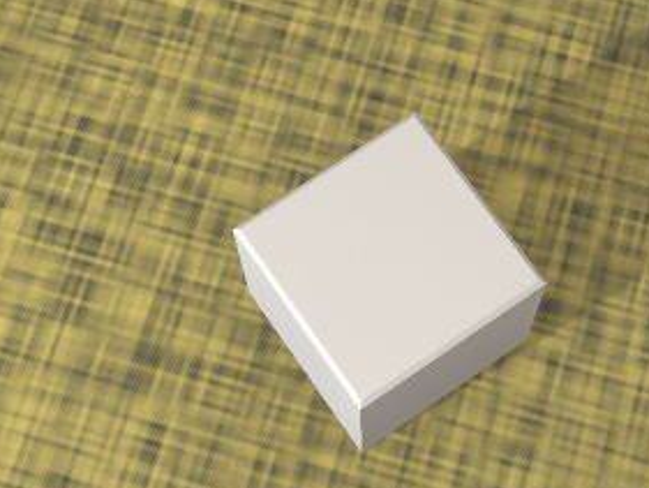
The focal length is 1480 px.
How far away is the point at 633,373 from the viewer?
255 millimetres

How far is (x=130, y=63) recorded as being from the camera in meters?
0.277

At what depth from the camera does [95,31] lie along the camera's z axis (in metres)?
0.280

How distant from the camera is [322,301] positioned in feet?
0.736

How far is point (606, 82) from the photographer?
27.3cm

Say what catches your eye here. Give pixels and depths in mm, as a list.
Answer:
- block (389,281): 225 mm

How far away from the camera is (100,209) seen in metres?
0.268

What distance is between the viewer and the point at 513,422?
25.3 cm

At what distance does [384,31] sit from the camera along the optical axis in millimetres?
278
